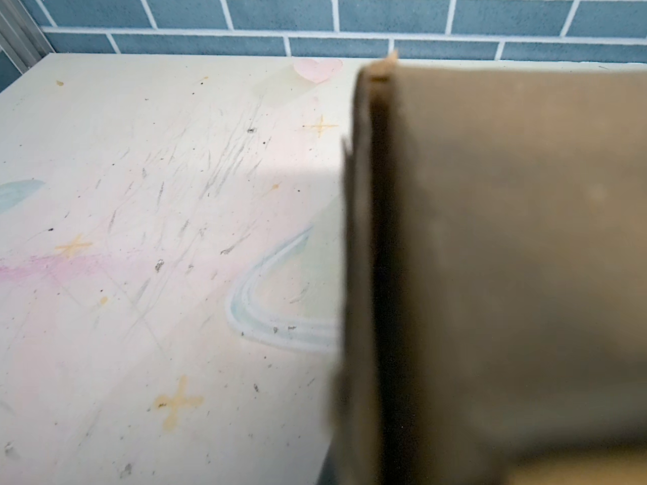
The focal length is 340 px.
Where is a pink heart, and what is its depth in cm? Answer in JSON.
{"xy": [313, 70], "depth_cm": 36.3}
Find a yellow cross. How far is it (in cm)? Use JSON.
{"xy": [164, 400], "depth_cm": 17.4}
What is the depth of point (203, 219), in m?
0.24
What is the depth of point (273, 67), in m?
0.37
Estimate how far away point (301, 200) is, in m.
0.25
